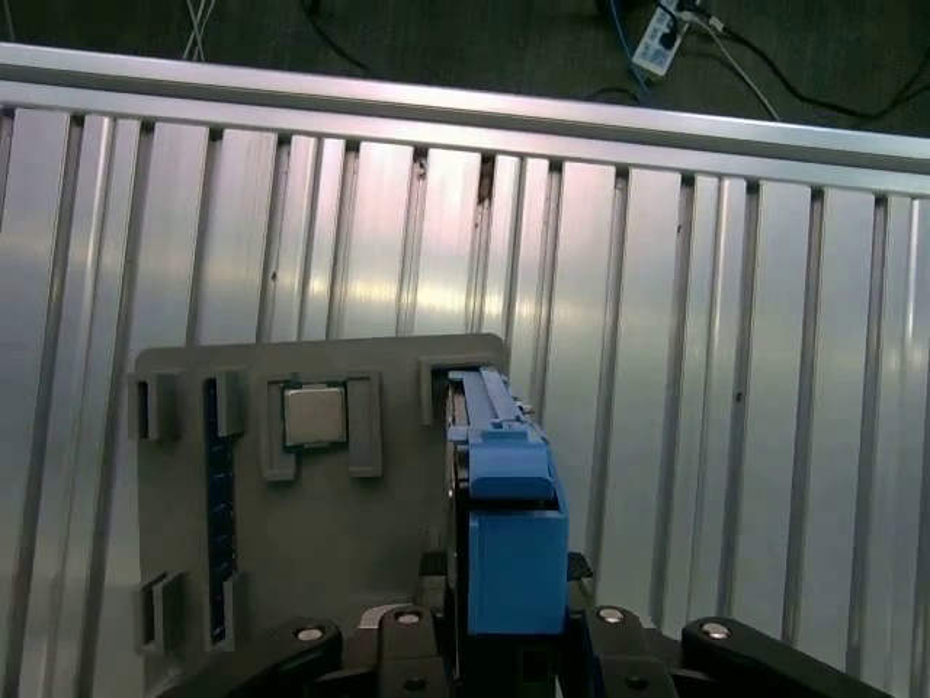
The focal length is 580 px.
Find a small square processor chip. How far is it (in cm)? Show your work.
Pixel: (313, 416)
Endpoints: (314, 386), (316, 447)
Apparent span = √((316 − 314)² + (447 − 386)²) = 61 px
Real span ≈ 3.3 cm
Distance from the camera = focal length × real span ÷ apparent span = 580 × 3.3 ÷ 61 = 31.4 cm
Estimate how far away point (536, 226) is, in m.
0.339
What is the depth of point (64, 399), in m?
0.325
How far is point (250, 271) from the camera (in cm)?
33.3
